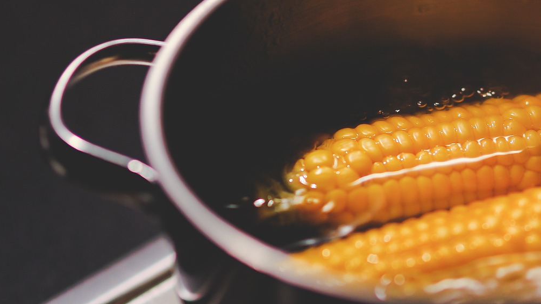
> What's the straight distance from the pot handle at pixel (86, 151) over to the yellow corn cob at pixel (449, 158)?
roughly 0.151 m
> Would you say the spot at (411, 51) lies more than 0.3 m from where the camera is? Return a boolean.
True
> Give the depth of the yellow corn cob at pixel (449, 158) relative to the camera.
0.458 m or so.
